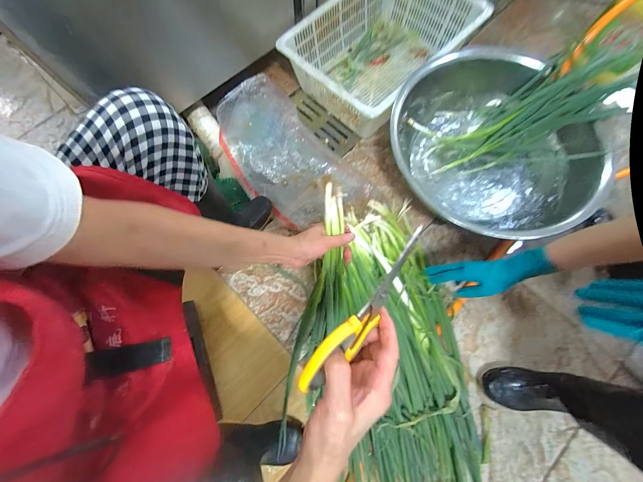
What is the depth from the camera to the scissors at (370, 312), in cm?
25.3
